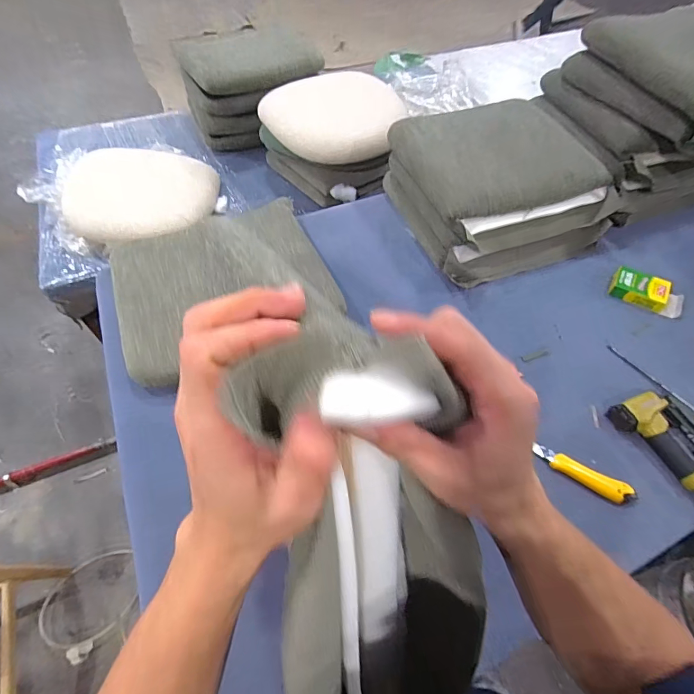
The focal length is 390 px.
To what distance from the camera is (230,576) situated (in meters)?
0.204

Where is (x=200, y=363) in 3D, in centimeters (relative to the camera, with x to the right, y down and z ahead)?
(-6.0, 0.7, 15.9)

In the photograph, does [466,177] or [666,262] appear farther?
[666,262]

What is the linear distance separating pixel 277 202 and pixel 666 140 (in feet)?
3.163

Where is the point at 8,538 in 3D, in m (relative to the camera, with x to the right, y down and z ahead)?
(-1.087, 0.616, 1.246)

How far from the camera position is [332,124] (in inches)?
43.57

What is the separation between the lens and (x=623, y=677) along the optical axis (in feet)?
0.843

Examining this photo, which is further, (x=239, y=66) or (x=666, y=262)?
(x=239, y=66)

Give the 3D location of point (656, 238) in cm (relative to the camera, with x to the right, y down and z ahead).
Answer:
(83.2, -29.1, 104.2)

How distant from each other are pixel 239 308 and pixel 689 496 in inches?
32.18

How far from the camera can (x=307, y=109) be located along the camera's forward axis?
3.697 feet

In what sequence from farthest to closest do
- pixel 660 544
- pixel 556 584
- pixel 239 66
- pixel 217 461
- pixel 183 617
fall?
pixel 239 66, pixel 660 544, pixel 556 584, pixel 183 617, pixel 217 461

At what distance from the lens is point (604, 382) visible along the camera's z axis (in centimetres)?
79.6

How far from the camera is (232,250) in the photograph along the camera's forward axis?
0.877 m

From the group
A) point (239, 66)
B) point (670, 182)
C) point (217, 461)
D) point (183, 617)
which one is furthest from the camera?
point (239, 66)

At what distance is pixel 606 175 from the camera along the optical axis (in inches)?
37.21

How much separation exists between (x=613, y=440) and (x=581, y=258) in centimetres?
50.5

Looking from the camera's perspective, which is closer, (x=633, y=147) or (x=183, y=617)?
(x=183, y=617)

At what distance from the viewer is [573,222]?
3.199 feet

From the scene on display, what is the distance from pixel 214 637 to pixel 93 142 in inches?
70.41

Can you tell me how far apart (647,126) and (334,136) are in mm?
798

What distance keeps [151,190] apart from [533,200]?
1023mm

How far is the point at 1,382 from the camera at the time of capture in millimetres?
1525
